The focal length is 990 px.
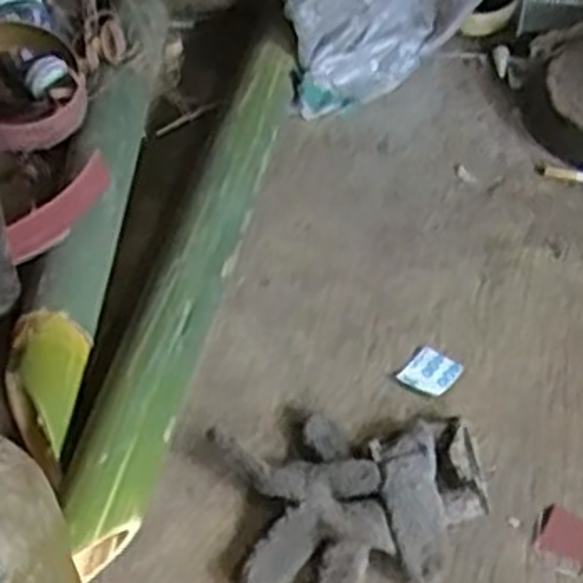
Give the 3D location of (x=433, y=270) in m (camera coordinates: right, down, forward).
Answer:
(0.106, -0.016, 0.739)

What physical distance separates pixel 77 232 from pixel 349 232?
0.691 feet

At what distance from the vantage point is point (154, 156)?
782 mm

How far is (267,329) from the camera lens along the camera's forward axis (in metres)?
0.694

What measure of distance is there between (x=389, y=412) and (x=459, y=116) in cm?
33.4

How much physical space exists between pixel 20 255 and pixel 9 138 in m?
0.096

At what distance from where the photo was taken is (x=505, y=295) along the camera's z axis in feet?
2.395

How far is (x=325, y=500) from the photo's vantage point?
59.0cm

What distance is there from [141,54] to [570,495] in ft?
1.536

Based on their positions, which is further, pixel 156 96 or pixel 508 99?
pixel 508 99

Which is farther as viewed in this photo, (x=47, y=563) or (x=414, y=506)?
(x=414, y=506)

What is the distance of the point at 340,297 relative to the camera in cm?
72.3

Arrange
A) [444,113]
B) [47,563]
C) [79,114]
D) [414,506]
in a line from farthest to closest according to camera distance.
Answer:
[444,113]
[79,114]
[414,506]
[47,563]

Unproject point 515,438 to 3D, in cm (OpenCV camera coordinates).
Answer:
(14.7, 9.6, 65.0)

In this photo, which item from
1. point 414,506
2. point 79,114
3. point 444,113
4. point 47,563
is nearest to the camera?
point 47,563

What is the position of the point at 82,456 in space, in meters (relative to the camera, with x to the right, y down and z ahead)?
(-0.120, 0.095, 0.570)

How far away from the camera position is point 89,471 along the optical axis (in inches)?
22.11

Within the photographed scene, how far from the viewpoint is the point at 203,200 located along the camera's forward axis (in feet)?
2.311

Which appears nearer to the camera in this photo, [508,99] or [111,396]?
[111,396]

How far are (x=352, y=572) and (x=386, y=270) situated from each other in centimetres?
24.2

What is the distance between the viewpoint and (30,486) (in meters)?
0.314

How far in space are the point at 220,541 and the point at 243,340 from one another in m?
0.147

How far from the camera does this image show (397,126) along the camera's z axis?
0.860 meters
